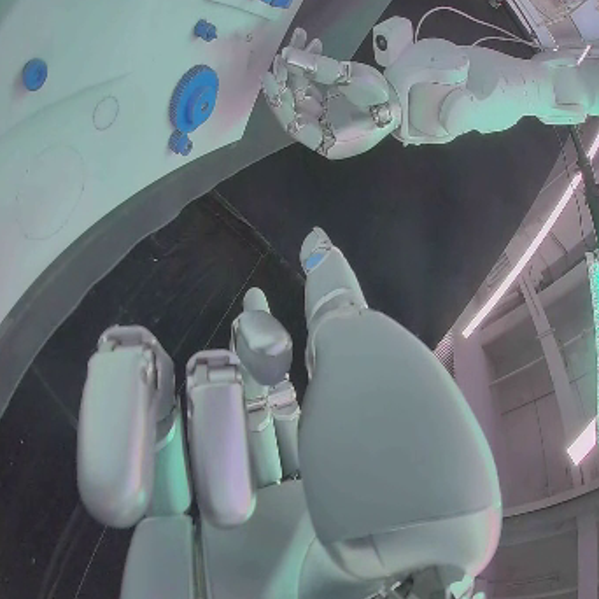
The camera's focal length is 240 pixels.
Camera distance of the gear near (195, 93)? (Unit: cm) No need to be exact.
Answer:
~20 centimetres
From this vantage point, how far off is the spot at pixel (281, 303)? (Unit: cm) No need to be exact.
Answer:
~96 centimetres
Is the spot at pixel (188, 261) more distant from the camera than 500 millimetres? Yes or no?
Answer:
yes
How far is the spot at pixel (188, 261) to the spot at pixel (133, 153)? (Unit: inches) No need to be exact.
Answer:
~28 inches
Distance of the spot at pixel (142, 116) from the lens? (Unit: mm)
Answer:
~174 millimetres
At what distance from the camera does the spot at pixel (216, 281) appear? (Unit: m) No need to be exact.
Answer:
~0.87 metres
